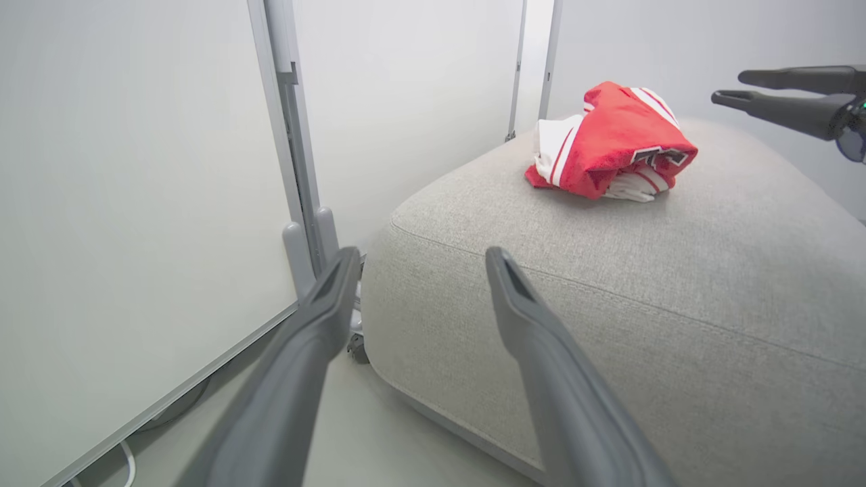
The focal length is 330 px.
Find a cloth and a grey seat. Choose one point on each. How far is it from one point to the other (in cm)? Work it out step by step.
Cloth: at (620, 144), depth ≈ 31.2 cm
Grey seat: at (701, 283), depth ≈ 25.3 cm
Difference in the image plane ≈ 12.8 cm
Depth difference = 31.2 − 25.3 = 5.9 cm
Distance = √(difference in the image plane² + depth difference²) = √(12.8² + 5.9²) = 14.1 cm
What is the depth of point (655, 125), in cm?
32.2
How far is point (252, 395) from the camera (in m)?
0.061
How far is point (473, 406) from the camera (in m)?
0.363
